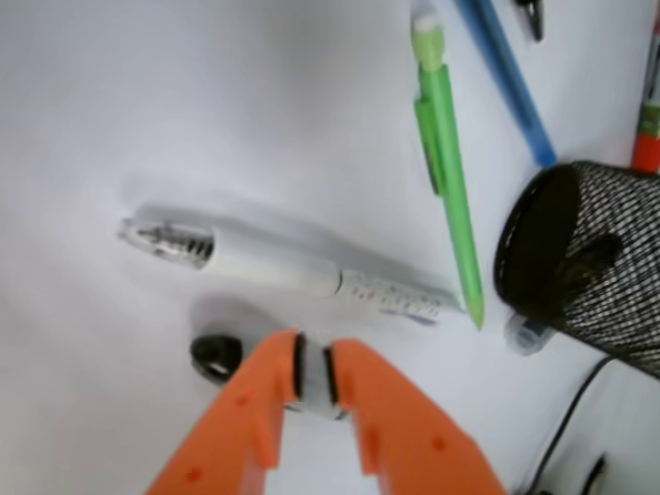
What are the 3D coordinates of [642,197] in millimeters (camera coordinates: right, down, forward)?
(128, -21, 149)

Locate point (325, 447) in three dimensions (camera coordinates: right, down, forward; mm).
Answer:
(-2, 77, 145)

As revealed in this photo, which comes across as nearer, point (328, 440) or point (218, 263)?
point (218, 263)

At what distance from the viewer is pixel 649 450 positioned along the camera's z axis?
0.720 m

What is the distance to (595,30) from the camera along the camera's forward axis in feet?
0.538

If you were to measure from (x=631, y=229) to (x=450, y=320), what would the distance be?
0.268 feet

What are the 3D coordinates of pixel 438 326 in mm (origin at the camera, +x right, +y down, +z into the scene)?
(48, 35, 166)

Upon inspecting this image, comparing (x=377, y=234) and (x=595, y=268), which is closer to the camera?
(x=377, y=234)

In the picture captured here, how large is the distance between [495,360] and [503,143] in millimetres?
132

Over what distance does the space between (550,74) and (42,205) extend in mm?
176

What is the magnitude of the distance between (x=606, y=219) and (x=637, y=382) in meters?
0.709

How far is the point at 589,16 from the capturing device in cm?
15.7

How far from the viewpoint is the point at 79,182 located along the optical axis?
0.070 metres

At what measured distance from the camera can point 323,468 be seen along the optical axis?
14.9cm

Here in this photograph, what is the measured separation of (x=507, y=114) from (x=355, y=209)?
0.079 m

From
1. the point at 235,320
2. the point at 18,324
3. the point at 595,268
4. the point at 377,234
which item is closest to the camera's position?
the point at 18,324

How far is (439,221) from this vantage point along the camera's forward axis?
140 mm

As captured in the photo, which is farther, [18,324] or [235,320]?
[235,320]

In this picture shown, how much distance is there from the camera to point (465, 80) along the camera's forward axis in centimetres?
12.2

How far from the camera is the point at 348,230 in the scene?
11.3 cm

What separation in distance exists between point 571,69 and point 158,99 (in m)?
0.172

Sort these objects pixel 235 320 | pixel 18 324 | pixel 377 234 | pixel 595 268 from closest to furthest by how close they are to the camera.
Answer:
pixel 18 324 → pixel 235 320 → pixel 377 234 → pixel 595 268

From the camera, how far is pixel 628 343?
0.485 feet
